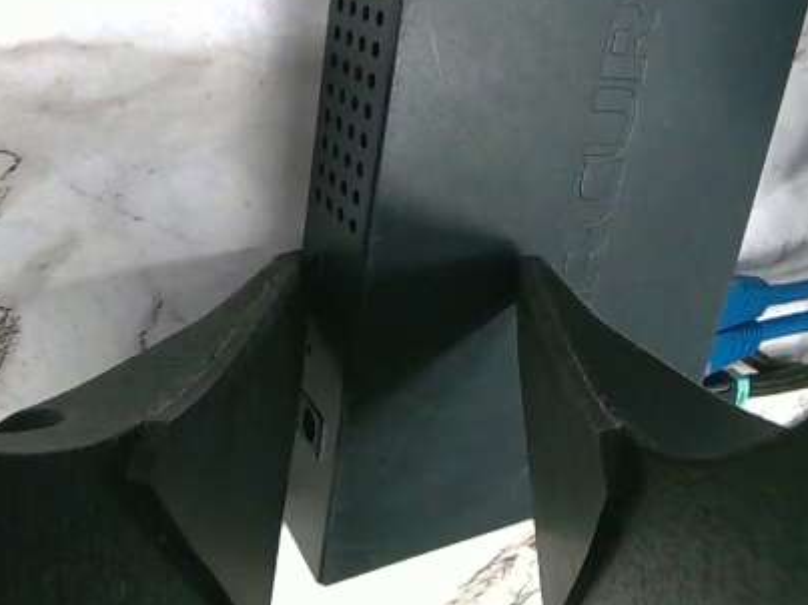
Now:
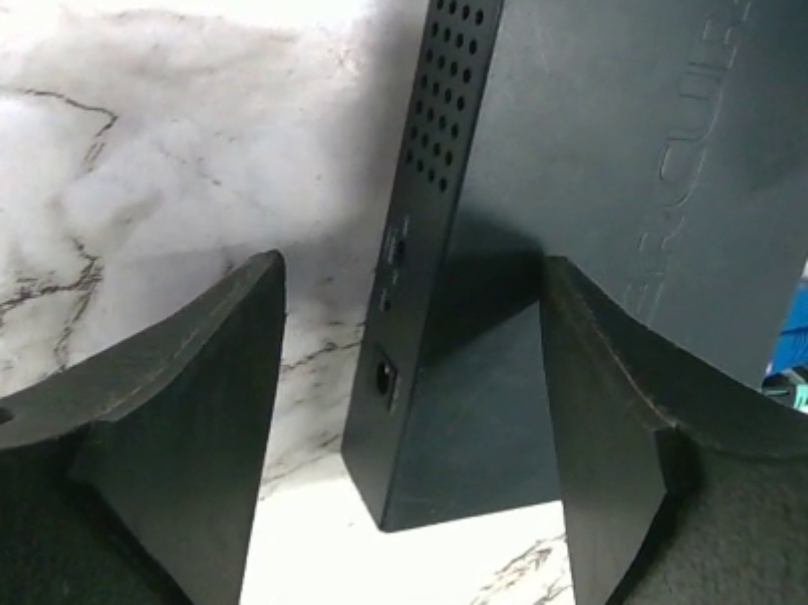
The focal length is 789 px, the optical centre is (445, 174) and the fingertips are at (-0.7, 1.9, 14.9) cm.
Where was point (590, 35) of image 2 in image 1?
[493, 59]
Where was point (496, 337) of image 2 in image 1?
[427, 368]
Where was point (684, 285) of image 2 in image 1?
[613, 300]
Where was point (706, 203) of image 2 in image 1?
[630, 214]
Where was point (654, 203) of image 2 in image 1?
[576, 220]
